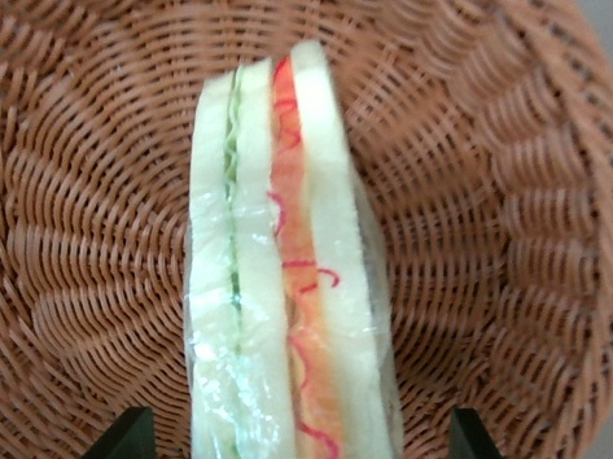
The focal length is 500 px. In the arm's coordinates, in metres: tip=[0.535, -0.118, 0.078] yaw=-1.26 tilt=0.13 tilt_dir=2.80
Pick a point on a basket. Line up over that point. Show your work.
Basket: at (73, 47)
Spot straight below the gripper: (305, 415)
Error right in the picture ≈ -0.100 m
Error up in the picture ≈ 0.121 m
Picture right, in the arm's axes = (cos(yaw), sin(yaw)) = (cos(-1.26), sin(-1.26)) = (0.306, -0.952)
Picture up, in the arm's axes = (-sin(yaw), cos(yaw)) = (0.952, 0.306)
Move = error right × picture right + error up × picture up = -0.100 × (0.306, -0.952) + 0.121 × (0.952, 0.306) = (0.085, 0.132) m
Goal = tip + move = (0.535, -0.118) + (0.085, 0.132) = (0.620, 0.014) m
Distance to move = √(0.085² + 0.132²) = 0.157 m
Lined up to begin with (within 0.02 m)? 0.157 ≥ 0.02, so no
